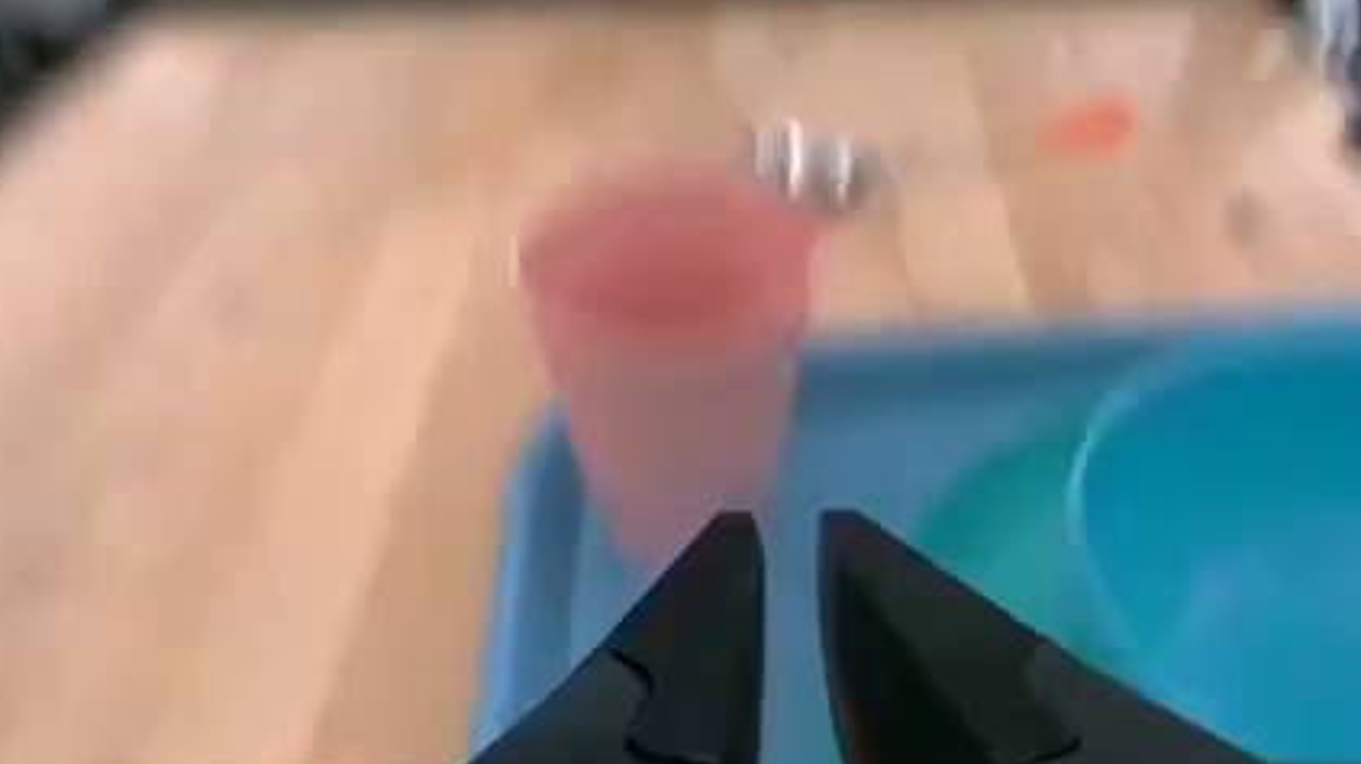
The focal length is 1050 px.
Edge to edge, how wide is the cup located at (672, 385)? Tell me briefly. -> From the image, the width of the cup located at (672, 385) is estimated at 6.7 cm.
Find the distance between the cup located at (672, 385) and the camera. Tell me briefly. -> The cup located at (672, 385) lies at roughly 25.2 cm from the camera.
